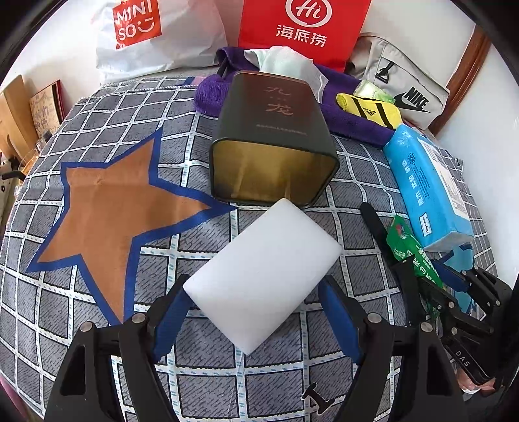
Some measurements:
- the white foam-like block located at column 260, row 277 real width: 0.048 metres
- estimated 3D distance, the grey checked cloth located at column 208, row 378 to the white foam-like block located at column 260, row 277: 0.075 metres
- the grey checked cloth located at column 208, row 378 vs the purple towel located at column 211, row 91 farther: the purple towel
